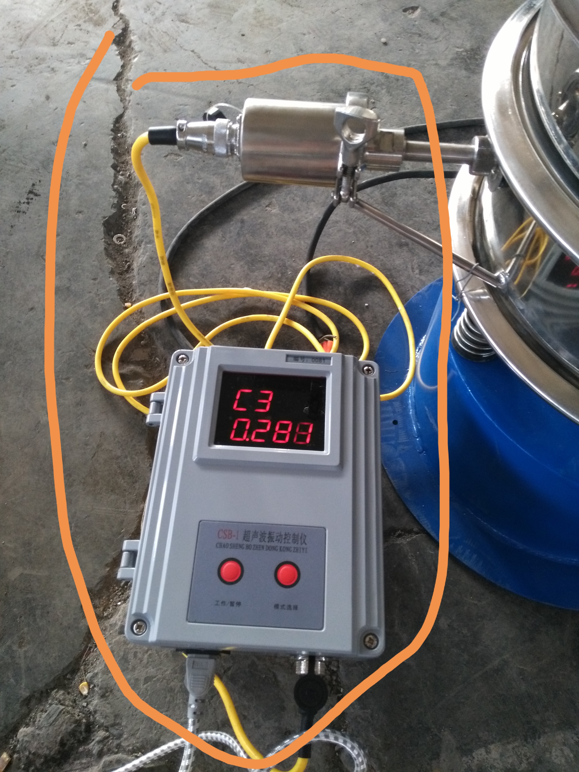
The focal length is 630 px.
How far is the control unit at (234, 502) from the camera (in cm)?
62.2
